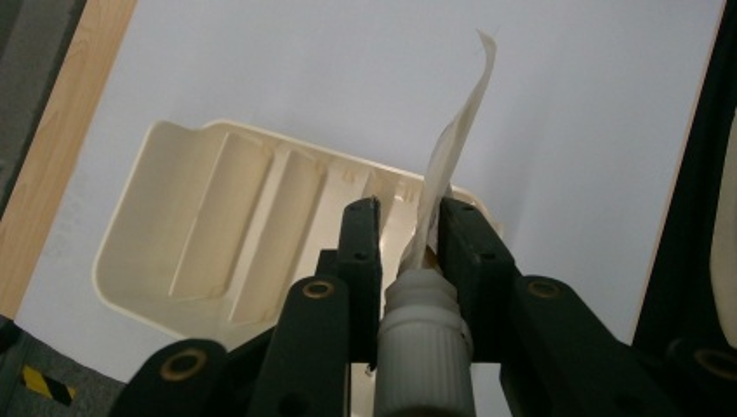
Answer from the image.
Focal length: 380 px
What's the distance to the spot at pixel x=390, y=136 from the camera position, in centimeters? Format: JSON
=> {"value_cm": 31.2}
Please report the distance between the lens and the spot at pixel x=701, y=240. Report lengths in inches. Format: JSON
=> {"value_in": 12.8}
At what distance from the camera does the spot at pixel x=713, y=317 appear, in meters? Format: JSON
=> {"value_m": 0.322}
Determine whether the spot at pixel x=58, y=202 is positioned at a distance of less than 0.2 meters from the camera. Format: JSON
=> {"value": false}
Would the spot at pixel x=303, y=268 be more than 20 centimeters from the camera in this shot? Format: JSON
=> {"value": true}
